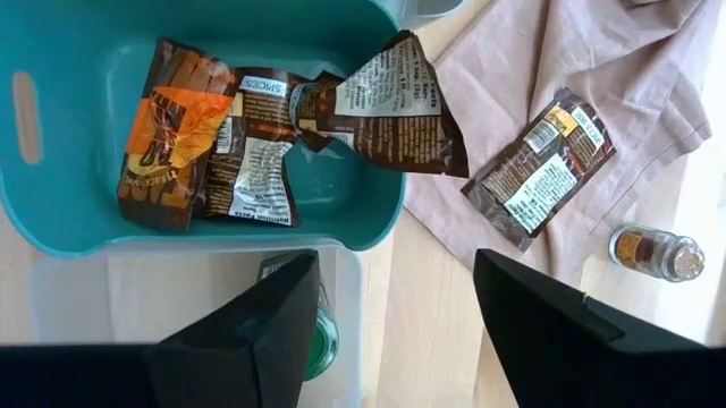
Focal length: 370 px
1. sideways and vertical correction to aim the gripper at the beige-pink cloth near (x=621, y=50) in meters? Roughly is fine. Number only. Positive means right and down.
[0.20, -0.07]
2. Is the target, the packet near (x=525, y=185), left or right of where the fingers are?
right
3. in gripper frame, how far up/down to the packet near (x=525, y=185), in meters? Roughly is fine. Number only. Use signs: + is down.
0.04
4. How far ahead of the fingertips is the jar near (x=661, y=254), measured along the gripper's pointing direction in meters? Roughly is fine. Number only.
0.17
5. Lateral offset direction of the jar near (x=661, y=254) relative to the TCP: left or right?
right
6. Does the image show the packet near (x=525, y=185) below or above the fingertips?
above
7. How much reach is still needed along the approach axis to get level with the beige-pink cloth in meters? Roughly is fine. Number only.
0.22
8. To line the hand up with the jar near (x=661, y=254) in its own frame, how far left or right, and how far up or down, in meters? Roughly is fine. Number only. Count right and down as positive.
[0.24, 0.09]
